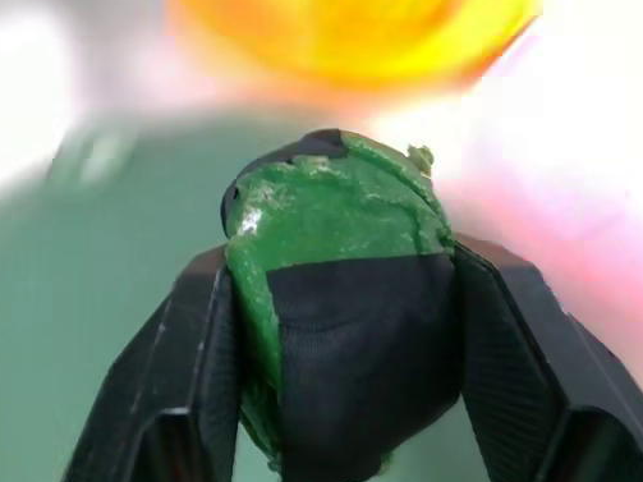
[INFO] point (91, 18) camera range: 287mm
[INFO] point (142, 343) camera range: 64mm
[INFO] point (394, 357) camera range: 77mm
